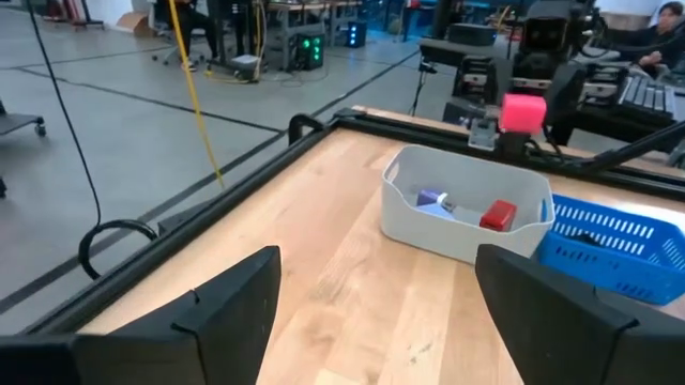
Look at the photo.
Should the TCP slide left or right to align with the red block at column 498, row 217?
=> Right!
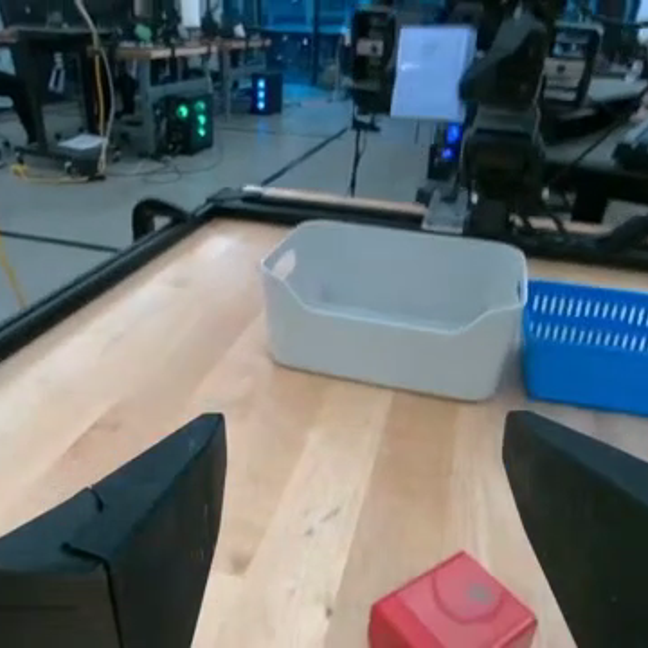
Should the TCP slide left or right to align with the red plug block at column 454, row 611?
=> Right!
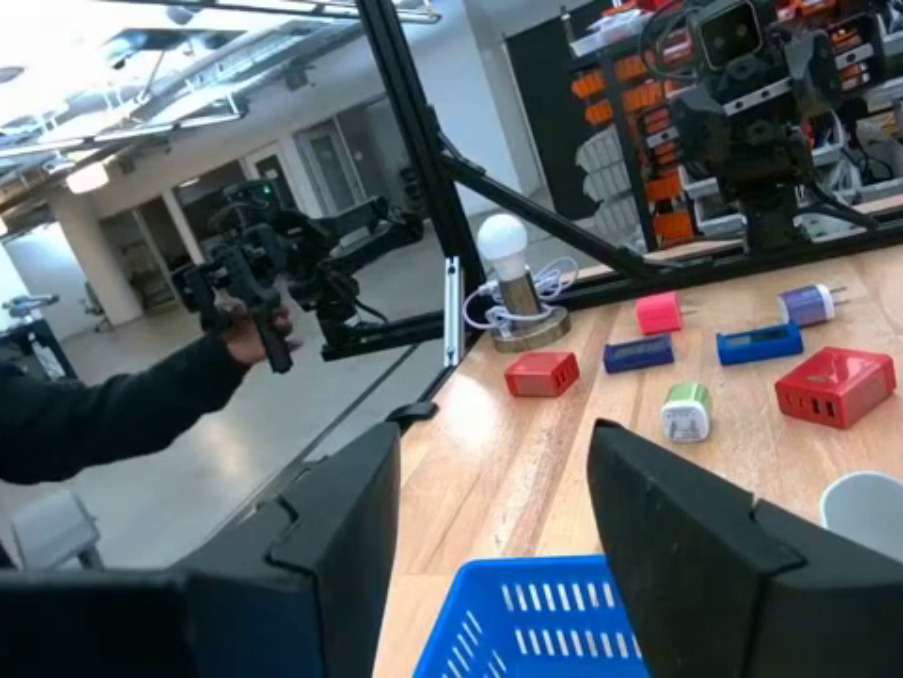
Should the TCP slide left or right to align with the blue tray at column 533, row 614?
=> Right!
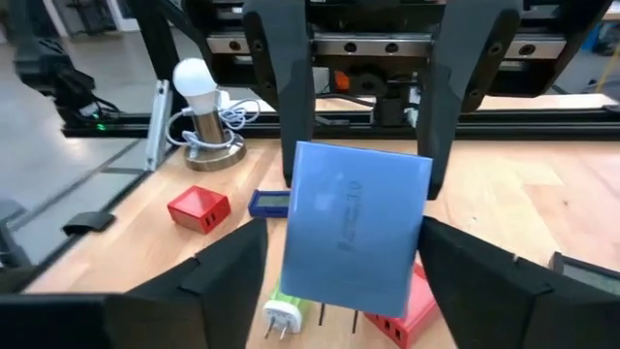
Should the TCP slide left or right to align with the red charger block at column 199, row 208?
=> Left!
